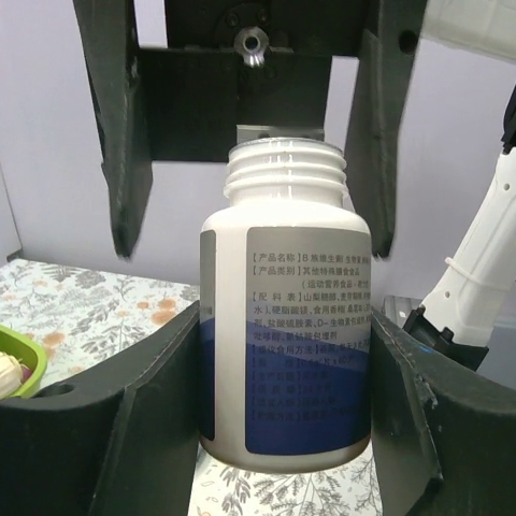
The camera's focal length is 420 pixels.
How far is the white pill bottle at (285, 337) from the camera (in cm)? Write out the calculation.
True span ≈ 8.3 cm
Endpoints: (285, 138), (285, 472)
Span in the image = 472 - 138 = 334 px
Distance = focal length * true span / span in the image = 420 * 8.3 / 334 = 10.4 cm
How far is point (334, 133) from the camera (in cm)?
66.1
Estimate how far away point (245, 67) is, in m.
0.181
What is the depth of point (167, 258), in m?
0.806
